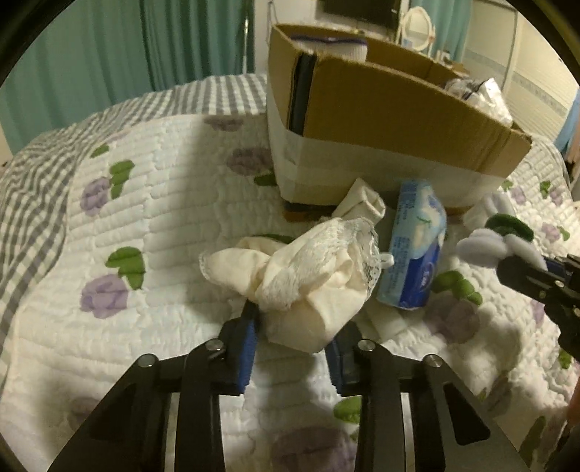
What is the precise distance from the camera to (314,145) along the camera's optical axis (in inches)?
4.01

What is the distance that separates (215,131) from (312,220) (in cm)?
14.3

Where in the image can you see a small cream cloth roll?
[360,202]

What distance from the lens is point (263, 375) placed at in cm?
10.4

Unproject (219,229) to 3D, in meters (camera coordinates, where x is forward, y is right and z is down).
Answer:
(0.155, -0.049, -0.005)

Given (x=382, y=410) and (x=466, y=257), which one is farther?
(x=466, y=257)

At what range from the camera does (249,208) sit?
0.17 metres

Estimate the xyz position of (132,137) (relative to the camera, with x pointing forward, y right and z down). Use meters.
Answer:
(0.190, -0.172, -0.110)

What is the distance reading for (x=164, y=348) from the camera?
0.346 ft

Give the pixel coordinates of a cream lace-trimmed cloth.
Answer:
(309, 269)

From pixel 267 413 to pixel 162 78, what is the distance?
220.7 centimetres

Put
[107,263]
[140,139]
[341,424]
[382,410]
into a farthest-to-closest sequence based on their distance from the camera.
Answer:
[140,139]
[107,263]
[341,424]
[382,410]

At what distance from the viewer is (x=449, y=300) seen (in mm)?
134

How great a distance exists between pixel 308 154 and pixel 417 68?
261mm

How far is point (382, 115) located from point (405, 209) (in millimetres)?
54

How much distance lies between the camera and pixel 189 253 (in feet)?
0.48

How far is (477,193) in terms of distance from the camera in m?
0.14

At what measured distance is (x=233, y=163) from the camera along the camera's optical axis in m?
0.19

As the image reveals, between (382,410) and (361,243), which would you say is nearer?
(382,410)
